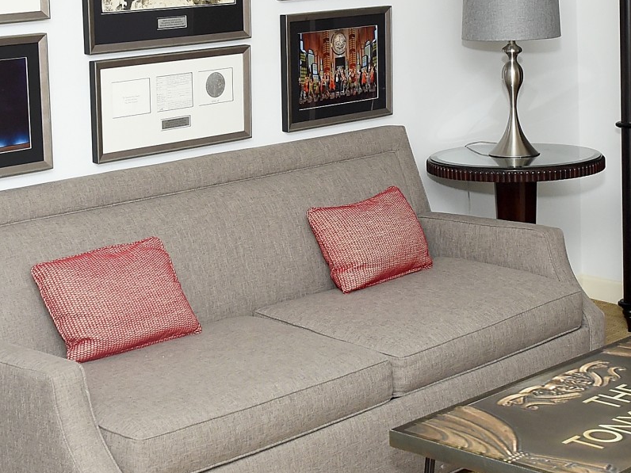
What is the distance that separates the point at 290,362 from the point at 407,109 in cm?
166

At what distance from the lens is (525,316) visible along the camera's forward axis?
3912 millimetres

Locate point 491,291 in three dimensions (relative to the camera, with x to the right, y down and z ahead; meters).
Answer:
(0.53, 0.17, 4.01)

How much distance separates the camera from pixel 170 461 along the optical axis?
118 inches

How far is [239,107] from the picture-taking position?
167 inches

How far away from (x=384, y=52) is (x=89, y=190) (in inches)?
54.8

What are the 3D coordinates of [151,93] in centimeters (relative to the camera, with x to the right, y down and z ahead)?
(-50, -43, 396)

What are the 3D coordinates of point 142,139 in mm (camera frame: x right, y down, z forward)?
(-523, -294, 3970)

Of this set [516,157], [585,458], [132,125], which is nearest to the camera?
[585,458]

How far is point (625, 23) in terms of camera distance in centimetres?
491

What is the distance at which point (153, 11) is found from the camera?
392cm

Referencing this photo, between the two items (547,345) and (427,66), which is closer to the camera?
(547,345)

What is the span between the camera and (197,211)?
391 cm

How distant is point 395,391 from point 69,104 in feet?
4.07

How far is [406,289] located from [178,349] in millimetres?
851

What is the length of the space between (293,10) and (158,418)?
1.79 meters

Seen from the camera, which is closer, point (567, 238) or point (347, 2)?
point (347, 2)

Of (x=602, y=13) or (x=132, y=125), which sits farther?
(x=602, y=13)

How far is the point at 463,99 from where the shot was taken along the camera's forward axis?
502 cm

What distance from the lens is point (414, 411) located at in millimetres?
3588

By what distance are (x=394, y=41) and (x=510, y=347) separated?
1.36 m

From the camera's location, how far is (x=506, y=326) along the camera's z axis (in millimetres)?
3848

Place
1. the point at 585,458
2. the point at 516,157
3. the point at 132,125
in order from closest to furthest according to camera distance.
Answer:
the point at 585,458
the point at 132,125
the point at 516,157
